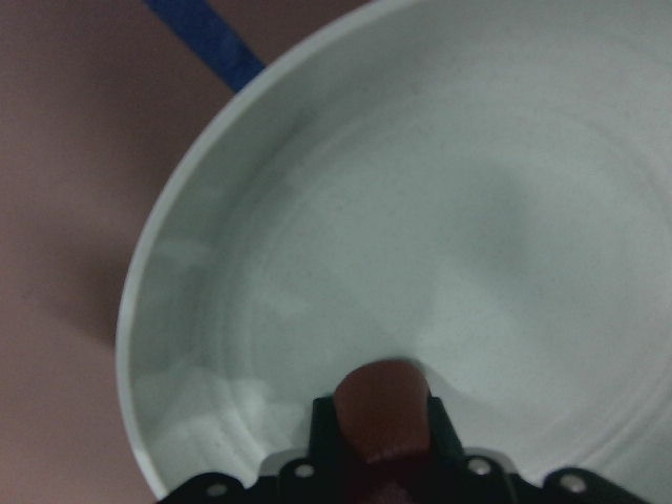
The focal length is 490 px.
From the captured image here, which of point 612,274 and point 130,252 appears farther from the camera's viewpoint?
point 612,274

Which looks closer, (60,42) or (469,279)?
(60,42)

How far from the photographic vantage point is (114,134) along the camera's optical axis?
11.9 cm

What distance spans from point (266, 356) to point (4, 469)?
0.300ft

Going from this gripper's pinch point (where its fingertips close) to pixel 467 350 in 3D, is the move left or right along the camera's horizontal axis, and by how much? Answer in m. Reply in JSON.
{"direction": "right", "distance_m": 0.029}

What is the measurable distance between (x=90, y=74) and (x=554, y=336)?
5.99 inches

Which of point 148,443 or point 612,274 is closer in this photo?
point 148,443

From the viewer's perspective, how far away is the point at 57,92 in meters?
0.11

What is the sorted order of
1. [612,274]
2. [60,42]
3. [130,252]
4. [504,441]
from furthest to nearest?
[504,441]
[612,274]
[130,252]
[60,42]

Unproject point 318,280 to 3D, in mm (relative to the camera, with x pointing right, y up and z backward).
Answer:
(-6, -8, -138)

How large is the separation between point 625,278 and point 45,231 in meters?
0.17

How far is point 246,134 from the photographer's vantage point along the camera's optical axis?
0.339 ft

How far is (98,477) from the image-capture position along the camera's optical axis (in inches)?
6.19

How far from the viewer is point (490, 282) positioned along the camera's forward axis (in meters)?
0.15

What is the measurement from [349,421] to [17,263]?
0.10 m

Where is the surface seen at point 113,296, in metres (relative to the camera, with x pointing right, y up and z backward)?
(-0.063, -0.013, -0.135)

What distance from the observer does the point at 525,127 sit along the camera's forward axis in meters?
0.13

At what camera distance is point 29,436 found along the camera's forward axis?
0.484 ft

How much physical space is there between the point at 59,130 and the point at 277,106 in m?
0.06

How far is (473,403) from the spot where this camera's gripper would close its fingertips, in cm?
3.4

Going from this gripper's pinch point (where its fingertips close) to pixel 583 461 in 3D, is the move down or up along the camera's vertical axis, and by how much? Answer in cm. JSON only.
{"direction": "down", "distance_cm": 1.9}

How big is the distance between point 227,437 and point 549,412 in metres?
0.11

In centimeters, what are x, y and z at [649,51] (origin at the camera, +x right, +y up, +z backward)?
(7.3, 4.7, -11.4)

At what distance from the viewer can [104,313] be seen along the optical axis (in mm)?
136

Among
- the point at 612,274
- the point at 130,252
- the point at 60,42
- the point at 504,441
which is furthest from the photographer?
the point at 504,441

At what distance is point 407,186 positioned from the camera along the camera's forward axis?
13.1 cm

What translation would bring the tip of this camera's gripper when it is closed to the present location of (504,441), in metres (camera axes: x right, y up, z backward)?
(0.046, -0.009, -0.011)
